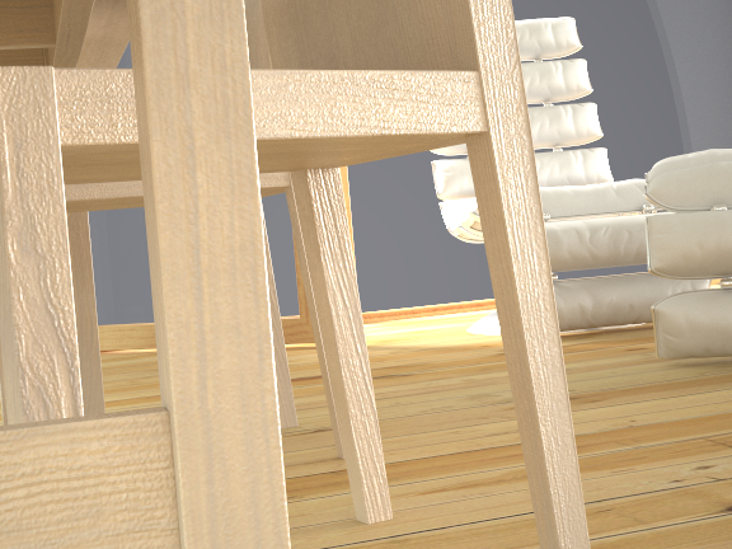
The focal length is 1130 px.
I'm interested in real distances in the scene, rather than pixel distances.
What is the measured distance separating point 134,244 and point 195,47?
294 cm

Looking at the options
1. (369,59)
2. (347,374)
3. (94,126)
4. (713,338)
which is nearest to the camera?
(94,126)

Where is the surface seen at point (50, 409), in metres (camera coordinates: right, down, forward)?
(-0.20, 0.09, 0.70)

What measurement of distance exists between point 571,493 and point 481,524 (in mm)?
259

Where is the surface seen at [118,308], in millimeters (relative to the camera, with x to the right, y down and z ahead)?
(-770, 105, 3473)

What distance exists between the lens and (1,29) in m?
1.60

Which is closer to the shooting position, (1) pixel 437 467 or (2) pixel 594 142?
(1) pixel 437 467

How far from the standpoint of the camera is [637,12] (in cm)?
430

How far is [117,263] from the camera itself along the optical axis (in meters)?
3.46

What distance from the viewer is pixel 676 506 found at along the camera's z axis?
1.21 metres

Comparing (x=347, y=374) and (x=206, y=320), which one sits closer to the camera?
(x=206, y=320)

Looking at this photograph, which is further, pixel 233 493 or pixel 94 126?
pixel 94 126

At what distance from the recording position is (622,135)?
14.1 feet

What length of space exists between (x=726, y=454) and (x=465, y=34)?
2.52 feet

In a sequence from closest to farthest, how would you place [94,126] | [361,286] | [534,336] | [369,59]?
[94,126] < [534,336] < [369,59] < [361,286]

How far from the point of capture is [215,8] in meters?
0.56

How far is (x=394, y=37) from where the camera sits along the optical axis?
39.4 inches

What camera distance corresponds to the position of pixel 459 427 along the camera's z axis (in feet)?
5.81

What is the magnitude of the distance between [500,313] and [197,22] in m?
0.47

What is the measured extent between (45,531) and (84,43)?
5.59ft

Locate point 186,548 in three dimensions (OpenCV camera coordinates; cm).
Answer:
(-9, 14, 56)

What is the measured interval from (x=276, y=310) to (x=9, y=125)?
3.95ft

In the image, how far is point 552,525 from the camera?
3.12ft
